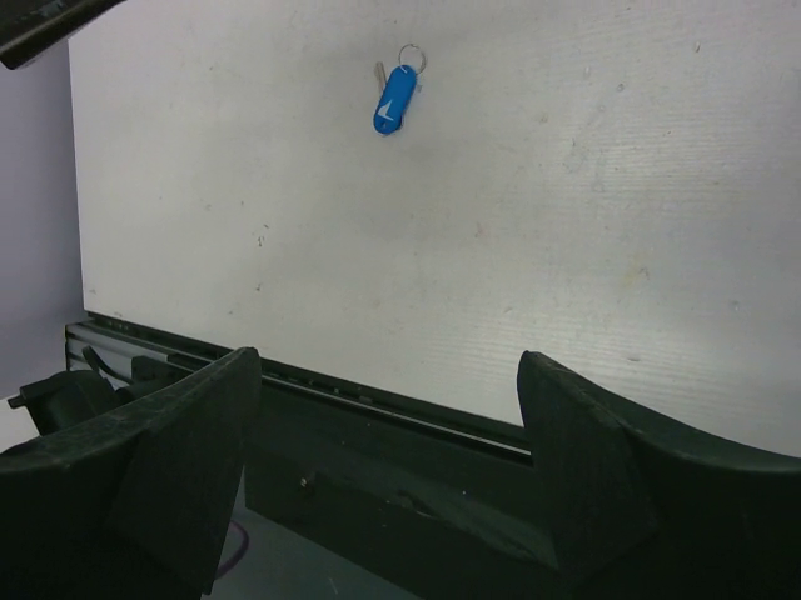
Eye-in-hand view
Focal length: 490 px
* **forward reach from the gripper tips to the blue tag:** 236mm
